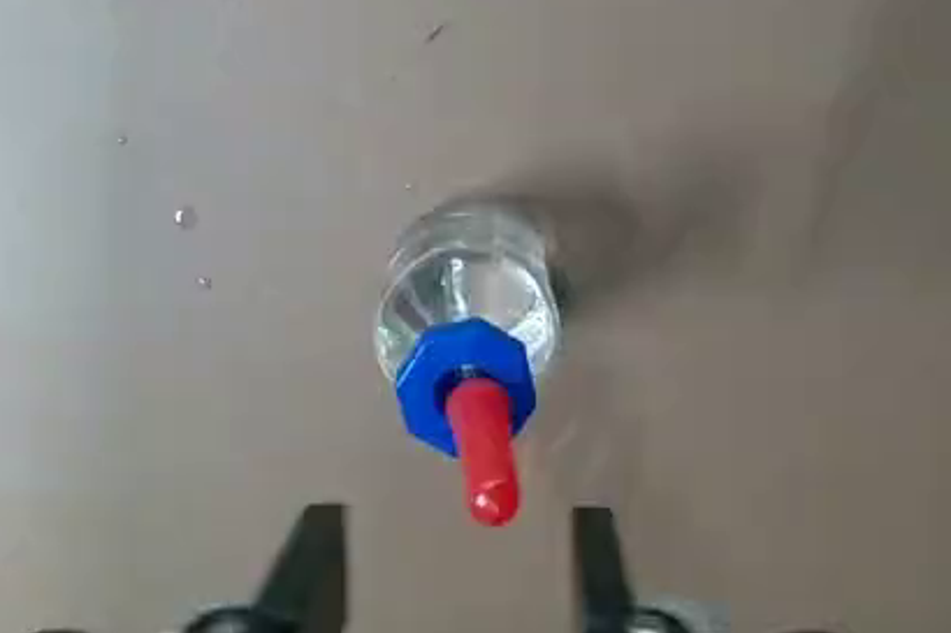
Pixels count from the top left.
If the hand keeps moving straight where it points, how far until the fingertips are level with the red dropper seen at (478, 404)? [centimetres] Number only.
6.5
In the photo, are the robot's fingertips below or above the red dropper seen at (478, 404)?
below
